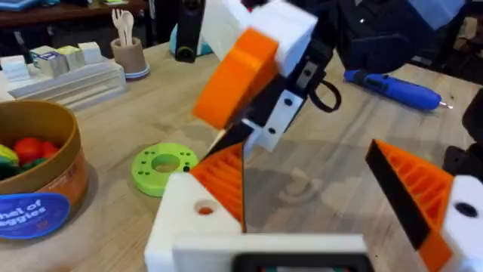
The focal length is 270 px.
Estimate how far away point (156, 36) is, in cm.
272.5
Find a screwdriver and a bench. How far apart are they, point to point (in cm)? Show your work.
Screwdriver: pixel (392, 86), depth ≈ 59.9 cm
Bench: pixel (331, 188), depth ≈ 38.8 cm
Gap in the image plane ≈ 27.5 cm
Depth gap = 59.9 − 38.8 = 21.1 cm
Straight-line distance = √(gap in the image plane² + depth gap²) = √(27.5² + 21.1²) = 34.7 cm
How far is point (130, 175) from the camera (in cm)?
37.3
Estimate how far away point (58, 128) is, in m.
0.34
